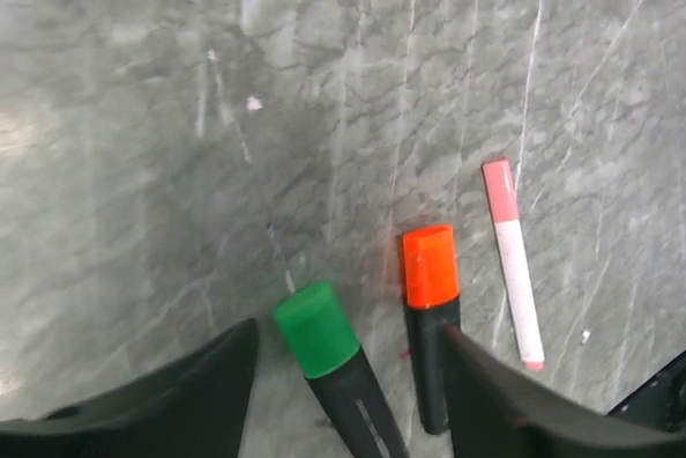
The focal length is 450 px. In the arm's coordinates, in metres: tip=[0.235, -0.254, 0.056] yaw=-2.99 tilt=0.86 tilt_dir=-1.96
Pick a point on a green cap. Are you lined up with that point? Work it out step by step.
Green cap: pixel (314, 331)
Where the gripper would land if it went straight down: (312, 314)
Offset right in the picture ≈ 0.002 m
Offset up in the picture ≈ -0.007 m
Picture right, in the arm's axes = (cos(yaw), sin(yaw)) = (cos(-2.99), sin(-2.99)) = (-0.989, -0.151)
Picture up, in the arm's axes = (-sin(yaw), cos(yaw)) = (0.151, -0.989)
Move = offset right × picture right + offset up × picture up = 0.002 × (-0.989, -0.151) + (-0.007) × (0.151, -0.989) = (-0.003, 0.007) m
Target = tip + move = (0.235, -0.254) + (-0.003, 0.007) = (0.232, -0.247) m
Length of the move = √((-0.003)² + 0.007²) = 0.008 m
Lined up (within 0.02 m)? 0.008 < 0.02, so yes
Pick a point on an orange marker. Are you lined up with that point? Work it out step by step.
Orange marker: pixel (430, 370)
Where the gripper would land if it went straight down: (312, 314)
Offset right in the picture ≈ 0.062 m
Offset up in the picture ≈ -0.036 m
Picture right, in the arm's axes = (cos(yaw), sin(yaw)) = (cos(-2.99), sin(-2.99)) = (-0.989, -0.151)
Picture up, in the arm's axes = (-sin(yaw), cos(yaw)) = (0.151, -0.989)
Move = offset right × picture right + offset up × picture up = 0.062 × (-0.989, -0.151) + (-0.036) × (0.151, -0.989) = (-0.067, 0.026) m
Target = tip + move = (0.235, -0.254) + (-0.067, 0.026) = (0.168, -0.228) m
Length of the move = √((-0.067)² + 0.026²) = 0.072 m
Lined up (within 0.02 m)? 0.072 ≥ 0.02, so no
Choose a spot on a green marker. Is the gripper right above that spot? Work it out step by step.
Green marker: pixel (360, 416)
Where the gripper would land if it went straight down: (312, 314)
Offset right in the picture ≈ 0.024 m
Offset up in the picture ≈ -0.049 m
Picture right, in the arm's axes = (cos(yaw), sin(yaw)) = (cos(-2.99), sin(-2.99)) = (-0.989, -0.151)
Picture up, in the arm's axes = (-sin(yaw), cos(yaw)) = (0.151, -0.989)
Move = offset right × picture right + offset up × picture up = 0.024 × (-0.989, -0.151) + (-0.049) × (0.151, -0.989) = (-0.031, 0.045) m
Target = tip + move = (0.235, -0.254) + (-0.031, 0.045) = (0.204, -0.209) m
Length of the move = √((-0.031)² + 0.045²) = 0.055 m
Lined up (within 0.02 m)? 0.055 ≥ 0.02, so no
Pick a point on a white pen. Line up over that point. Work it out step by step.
White pen: pixel (520, 289)
Where the gripper would land if it went straight down: (312, 314)
Offset right in the picture ≈ 0.122 m
Offset up in the picture ≈ -0.001 m
Picture right, in the arm's axes = (cos(yaw), sin(yaw)) = (cos(-2.99), sin(-2.99)) = (-0.989, -0.151)
Picture up, in the arm's axes = (-sin(yaw), cos(yaw)) = (0.151, -0.989)
Move = offset right × picture right + offset up × picture up = 0.122 × (-0.989, -0.151) + (-0.001) × (0.151, -0.989) = (-0.121, -0.017) m
Target = tip + move = (0.235, -0.254) + (-0.121, -0.017) = (0.114, -0.271) m
Length of the move = √((-0.121)² + (-0.017)²) = 0.122 m
Lined up before moving (within 0.02 m)? 0.122 ≥ 0.02, so no
